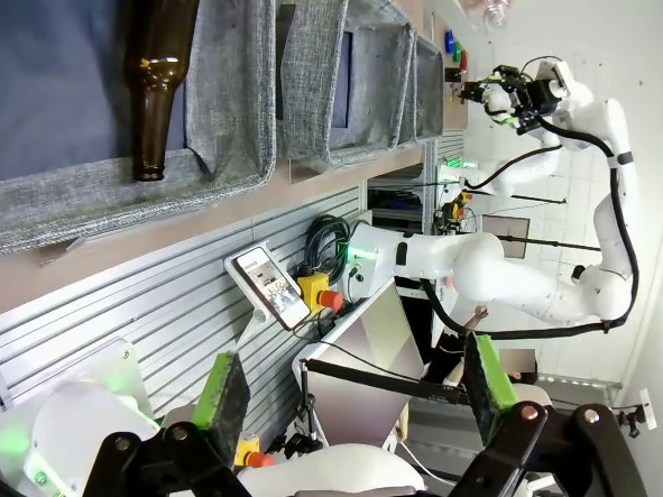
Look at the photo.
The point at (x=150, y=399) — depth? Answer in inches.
20
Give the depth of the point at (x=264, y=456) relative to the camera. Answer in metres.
0.65
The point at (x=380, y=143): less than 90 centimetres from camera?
yes
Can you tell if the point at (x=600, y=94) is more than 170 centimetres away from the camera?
yes
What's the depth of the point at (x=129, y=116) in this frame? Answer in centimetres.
29
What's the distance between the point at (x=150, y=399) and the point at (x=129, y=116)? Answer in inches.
16
